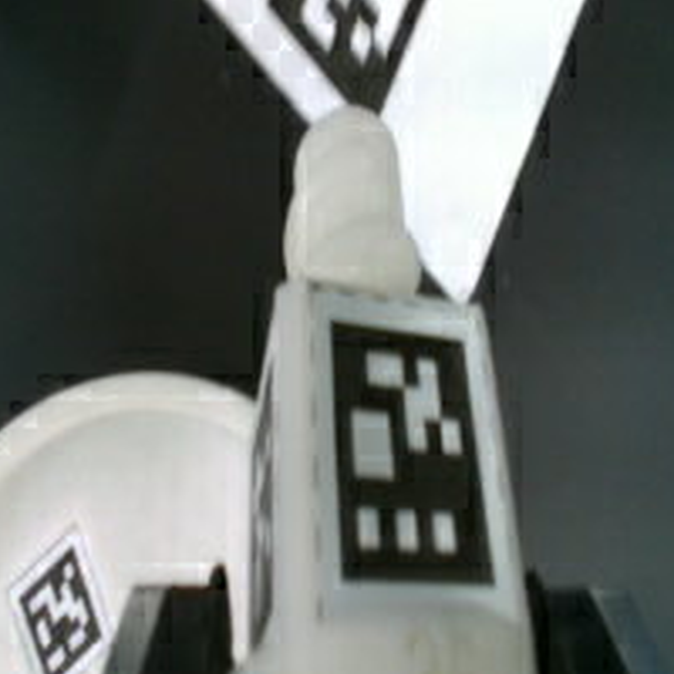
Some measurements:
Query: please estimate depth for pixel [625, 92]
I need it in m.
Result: 0.208 metres
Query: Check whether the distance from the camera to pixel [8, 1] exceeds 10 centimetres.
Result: yes
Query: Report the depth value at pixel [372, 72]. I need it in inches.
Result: 7.8 inches
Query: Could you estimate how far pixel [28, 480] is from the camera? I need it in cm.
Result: 18.0 centimetres
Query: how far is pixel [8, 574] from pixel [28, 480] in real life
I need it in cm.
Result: 1.9 centimetres
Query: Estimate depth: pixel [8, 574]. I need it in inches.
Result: 7.0 inches
